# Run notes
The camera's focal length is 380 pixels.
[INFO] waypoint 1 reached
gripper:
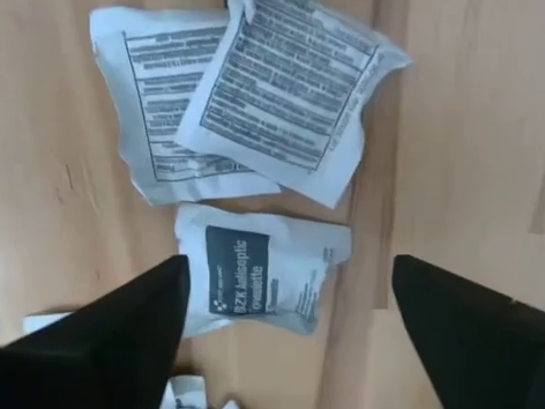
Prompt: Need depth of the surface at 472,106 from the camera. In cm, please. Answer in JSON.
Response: {"result_cm": 10.5}

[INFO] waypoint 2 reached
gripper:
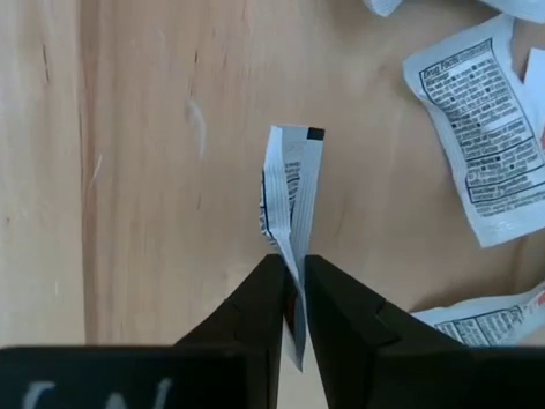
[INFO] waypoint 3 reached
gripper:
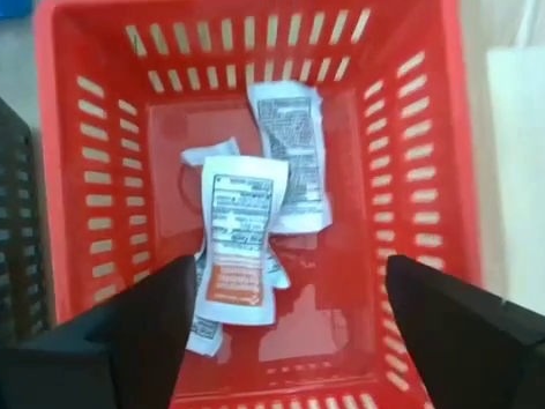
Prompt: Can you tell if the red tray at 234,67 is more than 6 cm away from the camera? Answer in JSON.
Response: {"result": true}

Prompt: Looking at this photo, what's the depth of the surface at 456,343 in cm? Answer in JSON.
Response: {"result_cm": 7.7}

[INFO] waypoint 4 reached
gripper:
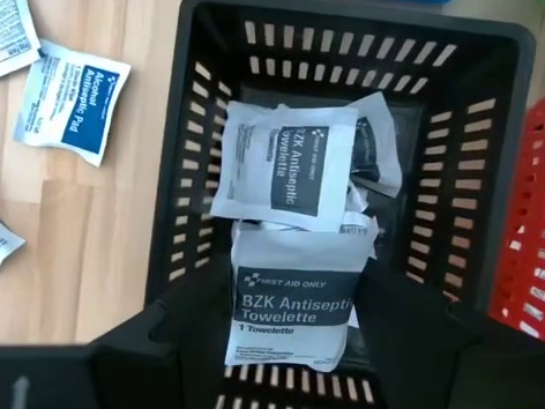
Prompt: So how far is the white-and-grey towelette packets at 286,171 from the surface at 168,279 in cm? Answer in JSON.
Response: {"result_cm": 6.1}

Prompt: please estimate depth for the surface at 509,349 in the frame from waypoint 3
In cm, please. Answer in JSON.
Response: {"result_cm": 6.3}

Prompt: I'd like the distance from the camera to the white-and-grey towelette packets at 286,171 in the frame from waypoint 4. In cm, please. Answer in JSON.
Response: {"result_cm": 14.9}

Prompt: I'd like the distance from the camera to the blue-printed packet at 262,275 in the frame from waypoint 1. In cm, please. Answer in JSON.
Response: {"result_cm": 12.4}

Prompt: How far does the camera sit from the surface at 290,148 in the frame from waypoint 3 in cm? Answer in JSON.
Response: {"result_cm": 14.7}

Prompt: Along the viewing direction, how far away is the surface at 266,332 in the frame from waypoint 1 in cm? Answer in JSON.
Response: {"result_cm": 14.1}

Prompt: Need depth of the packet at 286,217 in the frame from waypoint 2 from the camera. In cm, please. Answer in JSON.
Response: {"result_cm": 10.6}

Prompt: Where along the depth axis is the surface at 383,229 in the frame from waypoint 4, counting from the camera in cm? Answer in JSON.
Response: {"result_cm": 17.2}

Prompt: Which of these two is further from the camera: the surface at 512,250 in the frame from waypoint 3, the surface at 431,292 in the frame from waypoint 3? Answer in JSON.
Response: {"result": "surface at 512,250 in the frame from waypoint 3"}

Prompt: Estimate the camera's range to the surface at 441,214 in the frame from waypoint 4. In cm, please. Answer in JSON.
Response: {"result_cm": 14.7}

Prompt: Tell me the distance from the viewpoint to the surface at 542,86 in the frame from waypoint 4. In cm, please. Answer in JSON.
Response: {"result_cm": 16.9}

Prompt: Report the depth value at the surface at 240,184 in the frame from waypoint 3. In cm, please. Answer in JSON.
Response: {"result_cm": 13.7}

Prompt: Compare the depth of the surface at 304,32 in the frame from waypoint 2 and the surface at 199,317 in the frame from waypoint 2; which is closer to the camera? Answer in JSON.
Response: {"result": "surface at 304,32 in the frame from waypoint 2"}

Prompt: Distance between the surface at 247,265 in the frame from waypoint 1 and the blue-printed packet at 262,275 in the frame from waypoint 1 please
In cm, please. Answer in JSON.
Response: {"result_cm": 0.6}

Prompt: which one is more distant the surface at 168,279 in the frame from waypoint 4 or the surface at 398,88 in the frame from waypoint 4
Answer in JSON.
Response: {"result": "surface at 398,88 in the frame from waypoint 4"}

